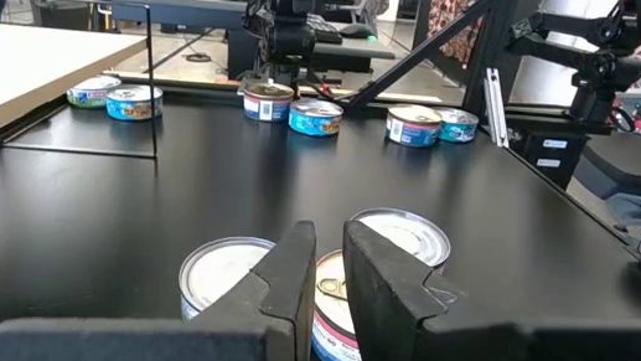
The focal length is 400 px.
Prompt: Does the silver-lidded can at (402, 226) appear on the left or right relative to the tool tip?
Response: Right, no doubt.

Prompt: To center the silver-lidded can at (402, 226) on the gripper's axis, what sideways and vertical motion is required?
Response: It's 8.4 cm to the right and 11.3 cm down in the gripper's frame.

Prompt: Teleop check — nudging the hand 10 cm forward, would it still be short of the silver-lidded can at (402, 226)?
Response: Yes

